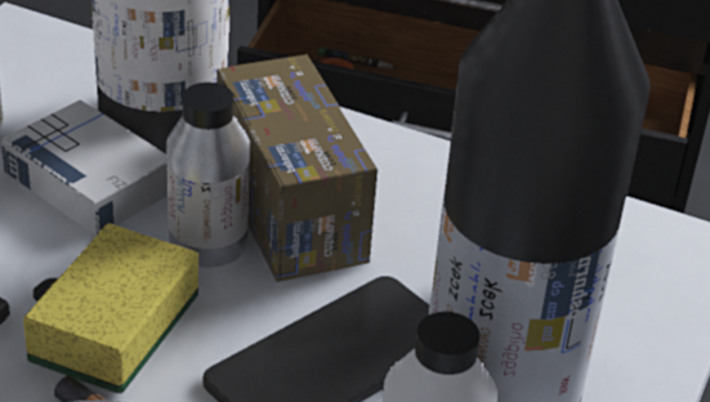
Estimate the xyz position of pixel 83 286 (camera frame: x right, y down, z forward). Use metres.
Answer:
(-0.154, 0.049, 0.864)

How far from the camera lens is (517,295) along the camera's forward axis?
2.393 ft

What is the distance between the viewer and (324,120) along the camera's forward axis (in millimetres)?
934

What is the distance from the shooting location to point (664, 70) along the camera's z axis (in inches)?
83.12

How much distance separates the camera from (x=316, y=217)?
2.970ft

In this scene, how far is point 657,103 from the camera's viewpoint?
214.6cm

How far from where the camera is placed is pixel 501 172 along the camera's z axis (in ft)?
2.267

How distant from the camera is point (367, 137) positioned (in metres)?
1.051

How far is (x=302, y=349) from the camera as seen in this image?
87.1cm

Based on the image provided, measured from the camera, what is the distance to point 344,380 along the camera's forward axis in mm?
854

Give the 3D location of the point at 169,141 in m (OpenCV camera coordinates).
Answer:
(-0.110, -0.035, 0.901)
